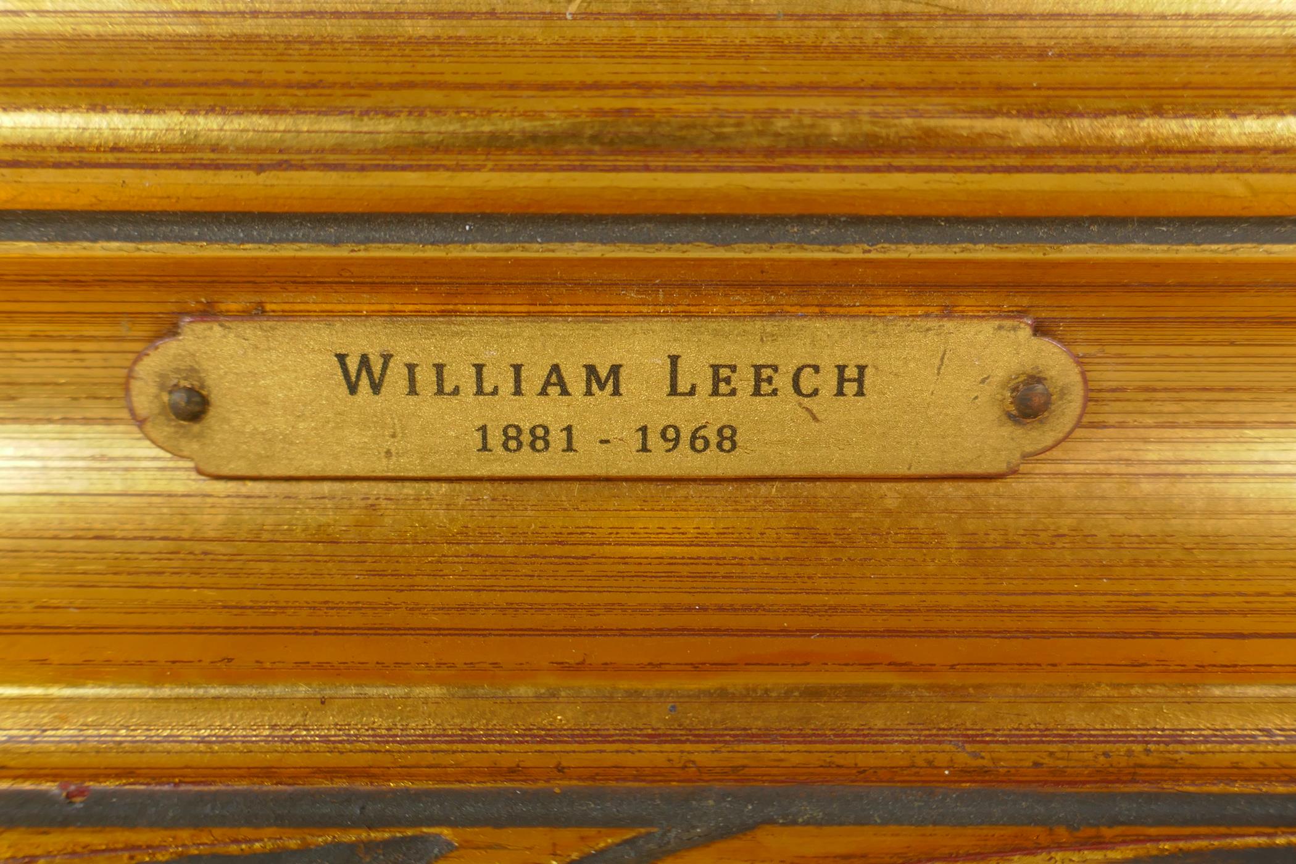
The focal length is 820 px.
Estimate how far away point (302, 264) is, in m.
0.06
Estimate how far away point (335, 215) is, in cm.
6.1
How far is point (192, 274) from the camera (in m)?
0.06
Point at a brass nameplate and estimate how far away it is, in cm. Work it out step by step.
Pixel: (610, 394)
Edges: (130, 394), (1082, 394)
Apparent size = 1082 - 130 = 952 px
Actual size: about 7.6 cm
Depth = focal length * actual size / apparent size = 820 * 7.6 / 952 = 6.5 cm
